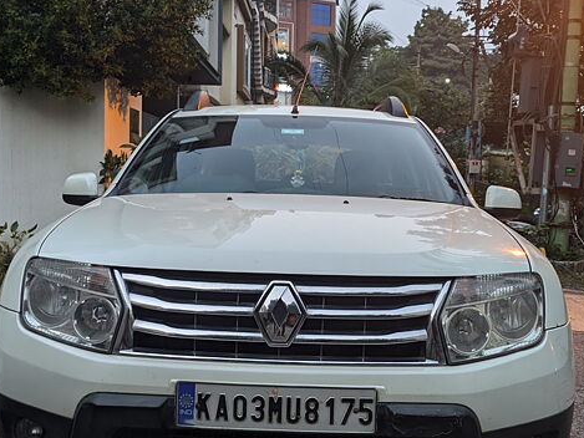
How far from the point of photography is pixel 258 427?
2.11 metres

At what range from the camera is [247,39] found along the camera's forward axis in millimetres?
25208

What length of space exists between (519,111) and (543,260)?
1099 cm

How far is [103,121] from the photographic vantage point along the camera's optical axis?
828cm

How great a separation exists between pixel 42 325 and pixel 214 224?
64 centimetres

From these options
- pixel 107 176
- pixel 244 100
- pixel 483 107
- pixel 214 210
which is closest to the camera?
pixel 214 210

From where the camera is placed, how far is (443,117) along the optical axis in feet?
118

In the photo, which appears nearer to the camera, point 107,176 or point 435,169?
point 435,169

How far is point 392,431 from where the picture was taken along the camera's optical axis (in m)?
2.10

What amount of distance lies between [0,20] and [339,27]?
52.6 ft

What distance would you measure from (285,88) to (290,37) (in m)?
45.4

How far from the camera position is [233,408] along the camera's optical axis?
211cm

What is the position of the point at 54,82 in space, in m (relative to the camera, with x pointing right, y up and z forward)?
(-2.42, 1.39, 7.44)

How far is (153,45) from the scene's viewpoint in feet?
26.1

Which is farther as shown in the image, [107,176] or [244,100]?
[244,100]

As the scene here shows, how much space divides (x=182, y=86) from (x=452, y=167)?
14114 mm

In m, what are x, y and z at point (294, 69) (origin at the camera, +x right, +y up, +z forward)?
(0.09, 5.12, 24.81)

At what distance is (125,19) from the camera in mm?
7494

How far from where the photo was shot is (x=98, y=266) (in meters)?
2.25

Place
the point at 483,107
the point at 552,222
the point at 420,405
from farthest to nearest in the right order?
the point at 483,107
the point at 552,222
the point at 420,405

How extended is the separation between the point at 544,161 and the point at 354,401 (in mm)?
10873

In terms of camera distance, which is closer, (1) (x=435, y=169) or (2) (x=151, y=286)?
(2) (x=151, y=286)

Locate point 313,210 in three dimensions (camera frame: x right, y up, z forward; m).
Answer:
(0.08, 0.03, 2.79)
